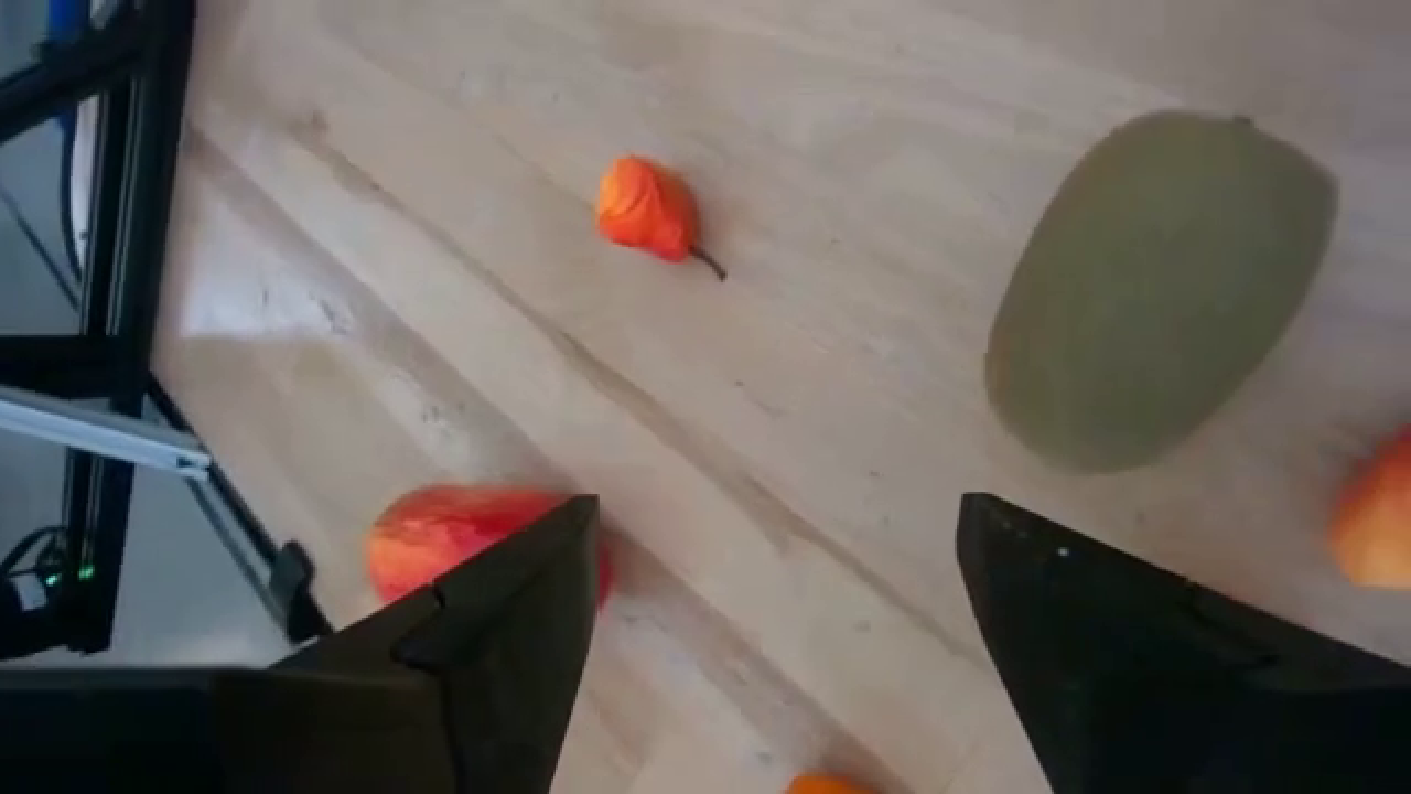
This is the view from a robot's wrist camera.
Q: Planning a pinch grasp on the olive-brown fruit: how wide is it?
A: 4.8 centimetres
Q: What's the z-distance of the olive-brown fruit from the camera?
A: 13.3 centimetres
